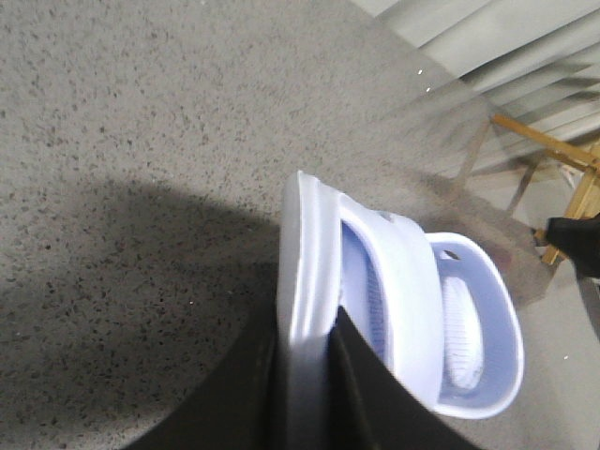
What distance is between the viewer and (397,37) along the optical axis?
62.3 cm

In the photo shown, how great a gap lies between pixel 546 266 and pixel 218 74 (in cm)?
80.8

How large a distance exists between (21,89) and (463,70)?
2.416ft

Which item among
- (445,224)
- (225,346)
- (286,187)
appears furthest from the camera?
(445,224)

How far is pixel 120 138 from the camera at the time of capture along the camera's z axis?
0.23 m

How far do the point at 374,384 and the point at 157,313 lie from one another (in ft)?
0.53

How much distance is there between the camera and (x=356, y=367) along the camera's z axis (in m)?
0.08

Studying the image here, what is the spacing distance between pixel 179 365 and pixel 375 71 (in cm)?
40.8

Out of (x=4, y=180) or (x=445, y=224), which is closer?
(x=4, y=180)

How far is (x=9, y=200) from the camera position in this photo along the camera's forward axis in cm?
18.3

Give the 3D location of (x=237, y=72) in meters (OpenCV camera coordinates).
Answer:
(-0.044, -0.093, 0.323)

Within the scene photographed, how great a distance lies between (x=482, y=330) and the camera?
261 millimetres

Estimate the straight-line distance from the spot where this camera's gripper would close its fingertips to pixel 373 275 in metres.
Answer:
0.06

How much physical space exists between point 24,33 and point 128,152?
68 millimetres

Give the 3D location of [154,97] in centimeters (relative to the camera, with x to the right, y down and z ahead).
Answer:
(-8.1, -6.1, 25.7)

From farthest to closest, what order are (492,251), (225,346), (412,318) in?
1. (492,251)
2. (225,346)
3. (412,318)

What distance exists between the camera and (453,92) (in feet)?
2.50

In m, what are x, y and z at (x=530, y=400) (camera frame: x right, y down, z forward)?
(0.287, 0.243, 0.584)

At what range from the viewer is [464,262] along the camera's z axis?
255mm

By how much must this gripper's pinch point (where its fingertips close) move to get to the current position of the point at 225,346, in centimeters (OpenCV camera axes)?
(-3.9, 4.0, 12.5)

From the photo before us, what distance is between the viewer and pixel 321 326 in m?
0.10

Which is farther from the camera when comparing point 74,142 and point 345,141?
point 345,141

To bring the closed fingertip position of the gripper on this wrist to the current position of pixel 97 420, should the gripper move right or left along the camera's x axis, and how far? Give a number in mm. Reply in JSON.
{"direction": "left", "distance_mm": 79}

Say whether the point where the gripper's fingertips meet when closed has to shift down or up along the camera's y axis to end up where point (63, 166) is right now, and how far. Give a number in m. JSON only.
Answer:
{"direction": "up", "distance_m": 0.051}

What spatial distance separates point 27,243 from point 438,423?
172mm

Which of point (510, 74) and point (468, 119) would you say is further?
point (510, 74)

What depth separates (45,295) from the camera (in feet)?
0.60
